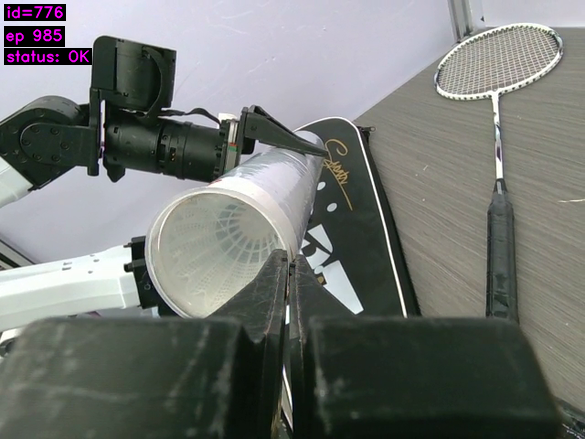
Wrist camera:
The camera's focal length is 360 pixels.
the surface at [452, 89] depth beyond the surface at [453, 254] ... 22.4 cm.
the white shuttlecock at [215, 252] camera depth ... 18.8 cm.
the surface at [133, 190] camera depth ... 68.7 cm.
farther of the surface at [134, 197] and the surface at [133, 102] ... The surface at [134, 197].
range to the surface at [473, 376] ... 3.1 cm.
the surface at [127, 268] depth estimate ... 38.6 cm.
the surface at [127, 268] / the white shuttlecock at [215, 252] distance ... 24.4 cm.
